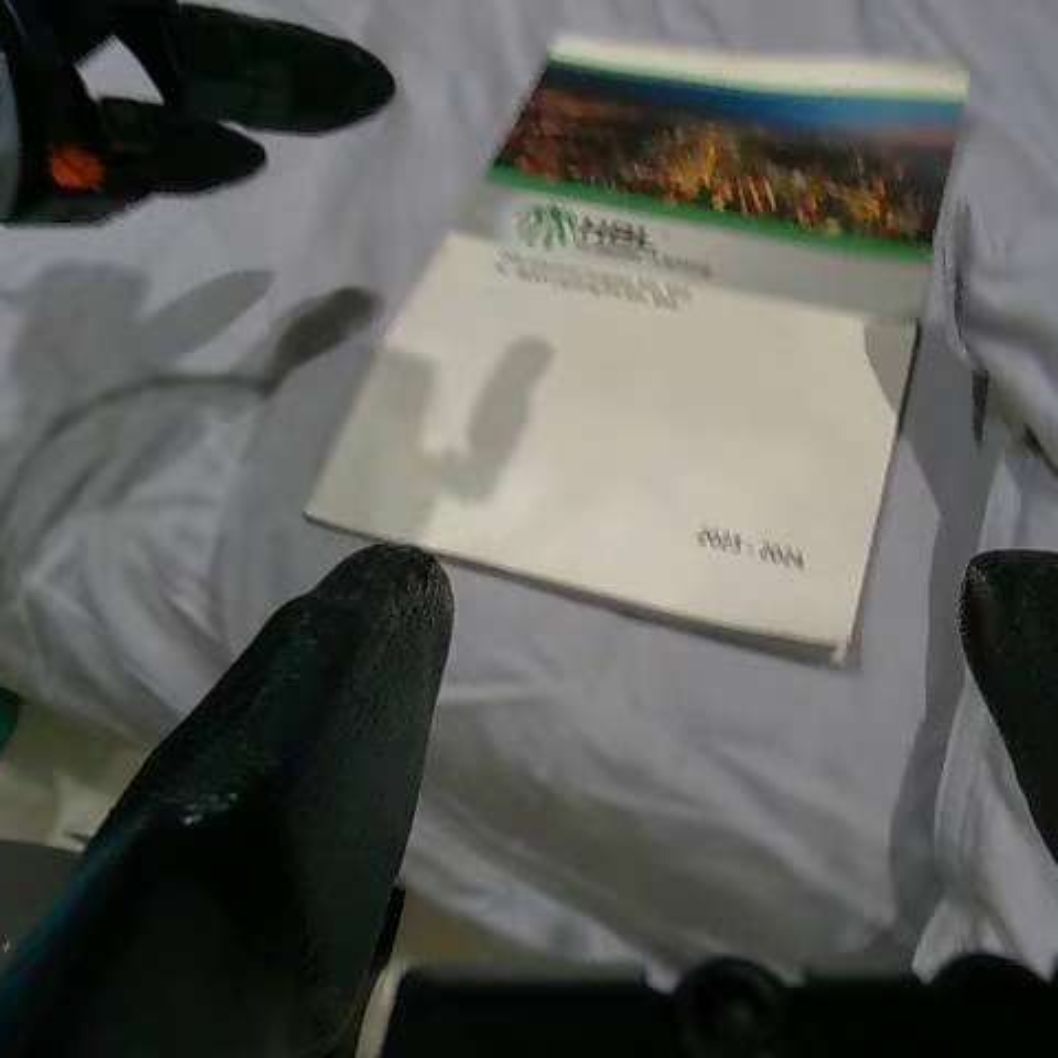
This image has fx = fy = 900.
is the book @ <635, 386> thinner than 44 centimeters across
True or false?
True.
Check which of the book @ <635, 386> and the white sheet @ <660, 794> is farther from the camera.
The book.
